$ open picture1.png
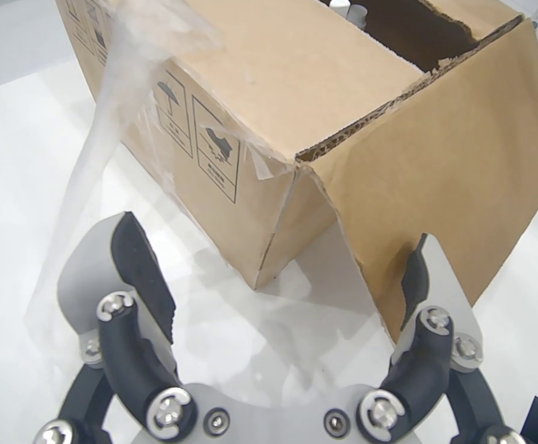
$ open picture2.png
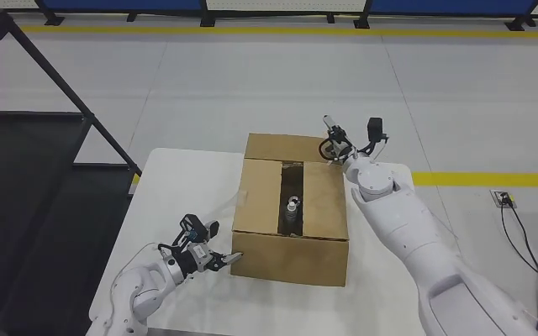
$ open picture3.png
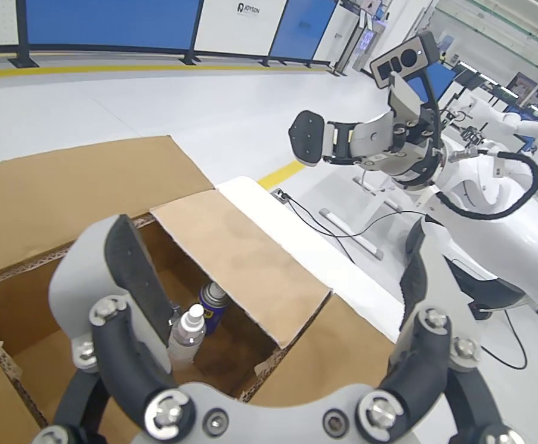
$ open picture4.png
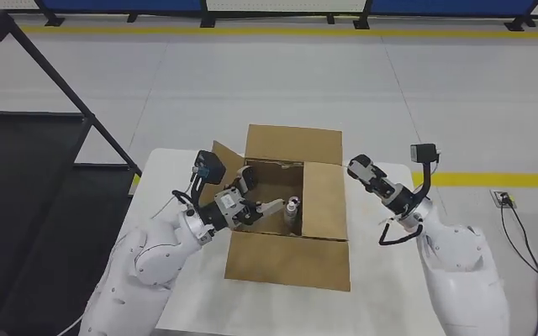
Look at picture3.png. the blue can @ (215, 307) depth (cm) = 36.9
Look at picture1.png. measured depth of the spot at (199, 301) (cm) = 23.0
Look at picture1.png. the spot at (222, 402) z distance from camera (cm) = 6.3
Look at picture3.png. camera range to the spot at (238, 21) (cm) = 303.1
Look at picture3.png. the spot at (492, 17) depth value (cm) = 639.9
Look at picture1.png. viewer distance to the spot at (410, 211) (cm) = 12.3
